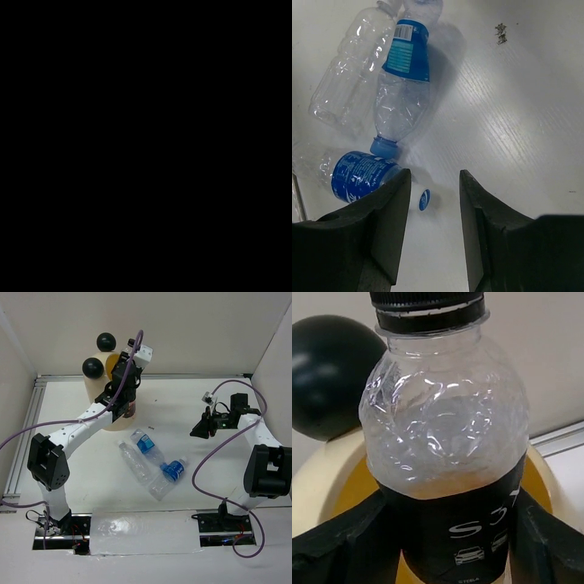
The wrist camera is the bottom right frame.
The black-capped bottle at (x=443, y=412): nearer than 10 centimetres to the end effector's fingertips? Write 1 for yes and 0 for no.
1
